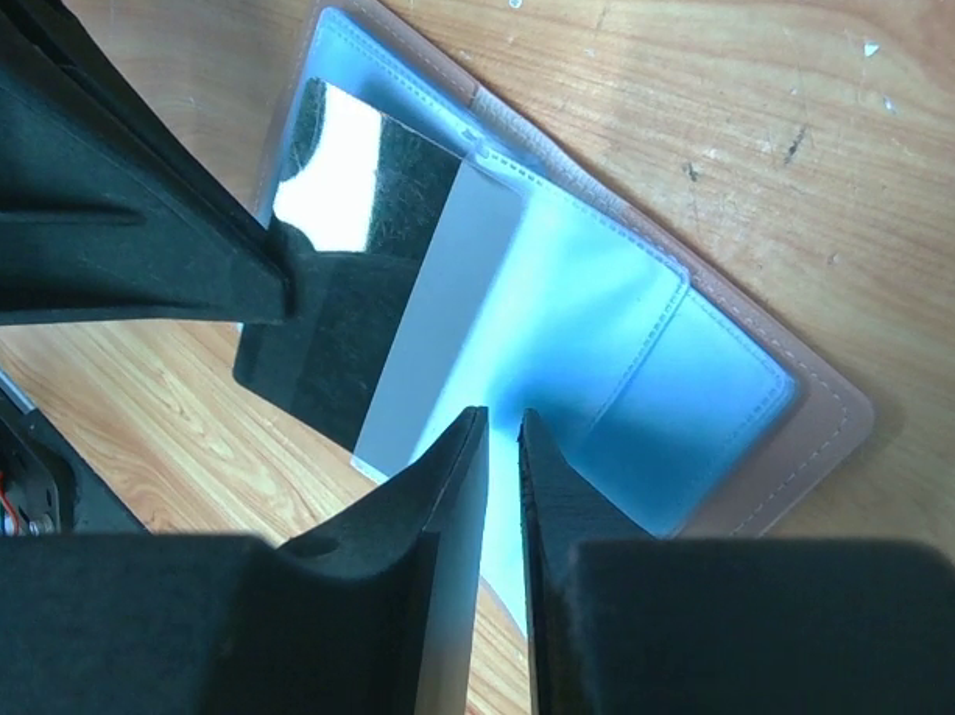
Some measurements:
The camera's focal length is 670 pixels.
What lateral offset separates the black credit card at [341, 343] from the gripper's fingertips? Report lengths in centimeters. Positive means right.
-3.9
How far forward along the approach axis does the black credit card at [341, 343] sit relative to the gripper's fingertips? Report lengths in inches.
0.9
